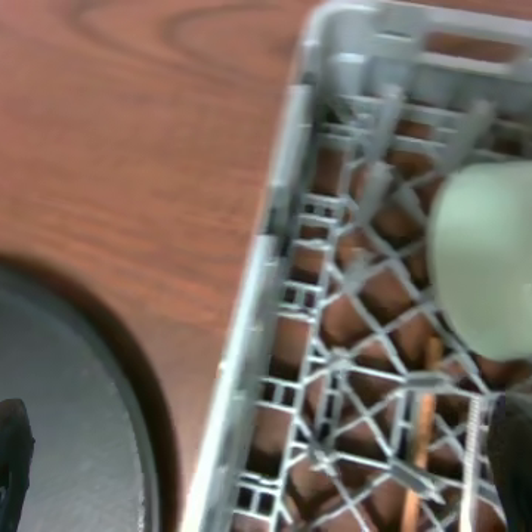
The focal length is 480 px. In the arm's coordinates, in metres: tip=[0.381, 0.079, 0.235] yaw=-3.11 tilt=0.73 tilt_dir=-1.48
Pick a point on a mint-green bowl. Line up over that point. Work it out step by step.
Mint-green bowl: at (523, 259)
Going straight down, the gripper lands at: (285, 421)
Offset right in the picture: about 0.117 m
Offset up in the picture: about 0.076 m
Picture right, in the arm's axes = (cos(yaw), sin(yaw)) = (cos(-3.11), sin(-3.11)) = (-1.000, -0.032)
Picture up, in the arm's axes = (-sin(yaw), cos(yaw)) = (0.032, -1.000)
Move = offset right * picture right + offset up * picture up = 0.117 * (-1.000, -0.032) + 0.076 * (0.032, -1.000) = (-0.115, -0.080) m
Target = tip + move = (0.381, 0.079) + (-0.115, -0.080) = (0.266, -0.001) m
Length of the move = sqrt((-0.115)^2 + (-0.080)^2) = 0.140 m
Lined up before moving (within 0.02 m)? 0.140 >= 0.02, so no
